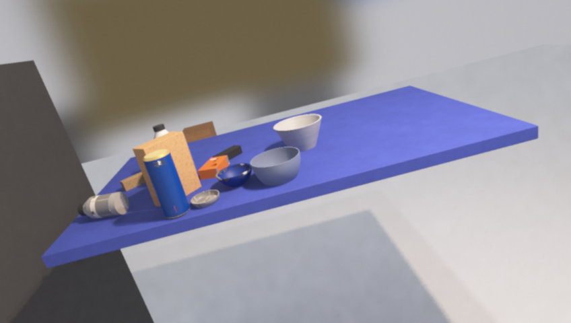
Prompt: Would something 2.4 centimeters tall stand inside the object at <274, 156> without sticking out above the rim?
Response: yes

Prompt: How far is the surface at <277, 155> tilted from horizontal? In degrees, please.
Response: 80 degrees

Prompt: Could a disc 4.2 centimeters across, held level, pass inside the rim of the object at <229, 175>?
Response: yes

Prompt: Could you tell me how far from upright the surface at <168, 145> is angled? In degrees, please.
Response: 0 degrees

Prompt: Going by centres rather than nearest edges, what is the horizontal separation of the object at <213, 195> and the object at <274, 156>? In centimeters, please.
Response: 16.6 centimeters

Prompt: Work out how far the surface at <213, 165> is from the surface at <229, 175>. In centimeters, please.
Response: 9.6 centimeters

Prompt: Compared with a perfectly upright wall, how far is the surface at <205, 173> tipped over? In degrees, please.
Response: 1 degree

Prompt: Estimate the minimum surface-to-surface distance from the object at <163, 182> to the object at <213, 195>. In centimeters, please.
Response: 0.5 centimeters

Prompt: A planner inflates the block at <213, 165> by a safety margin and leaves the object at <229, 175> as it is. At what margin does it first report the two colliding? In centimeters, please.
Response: 5.0 centimeters

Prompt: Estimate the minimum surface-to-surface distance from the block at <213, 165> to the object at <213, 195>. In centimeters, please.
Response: 10.4 centimeters

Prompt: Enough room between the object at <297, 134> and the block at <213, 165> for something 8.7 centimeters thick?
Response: yes

